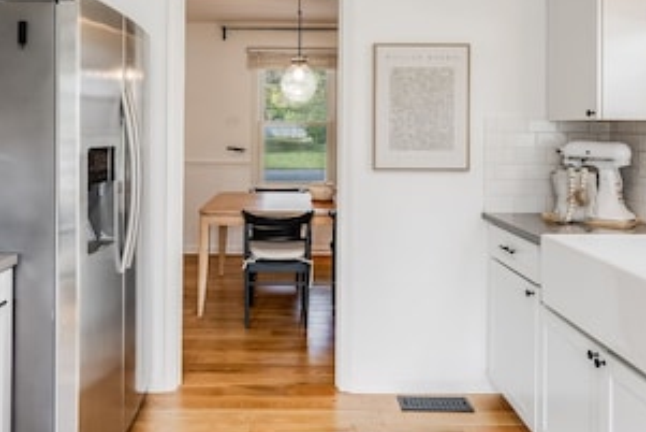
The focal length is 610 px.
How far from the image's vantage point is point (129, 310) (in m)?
2.63

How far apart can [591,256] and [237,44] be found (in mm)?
5038

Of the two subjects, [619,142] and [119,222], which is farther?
[619,142]

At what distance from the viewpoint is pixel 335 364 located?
335 centimetres

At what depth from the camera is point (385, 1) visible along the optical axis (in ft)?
9.58

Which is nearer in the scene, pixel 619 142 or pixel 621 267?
pixel 621 267

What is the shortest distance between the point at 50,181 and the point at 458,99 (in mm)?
1935

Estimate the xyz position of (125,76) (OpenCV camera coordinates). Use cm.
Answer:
(-80, -57, 237)

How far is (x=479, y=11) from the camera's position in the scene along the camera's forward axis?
2.96 m

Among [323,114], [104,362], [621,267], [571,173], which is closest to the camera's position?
[621,267]

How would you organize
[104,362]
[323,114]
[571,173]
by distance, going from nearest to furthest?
[104,362]
[571,173]
[323,114]

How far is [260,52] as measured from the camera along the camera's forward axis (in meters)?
6.28

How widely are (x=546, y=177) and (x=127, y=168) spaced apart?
2014 millimetres

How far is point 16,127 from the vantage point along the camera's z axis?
1920mm

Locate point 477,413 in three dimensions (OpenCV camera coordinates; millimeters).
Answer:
(700, 883, 2978)

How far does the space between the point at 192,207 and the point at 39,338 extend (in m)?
4.50

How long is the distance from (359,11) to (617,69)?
117 centimetres

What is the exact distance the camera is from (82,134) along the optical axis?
6.48 ft

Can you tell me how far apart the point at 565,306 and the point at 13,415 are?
1888mm

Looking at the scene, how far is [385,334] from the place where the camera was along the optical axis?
3.14m

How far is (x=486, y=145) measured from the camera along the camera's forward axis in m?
3.06

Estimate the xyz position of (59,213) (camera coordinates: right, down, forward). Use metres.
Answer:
(-0.87, -0.01, 1.97)

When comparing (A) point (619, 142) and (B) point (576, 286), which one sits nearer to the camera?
(B) point (576, 286)
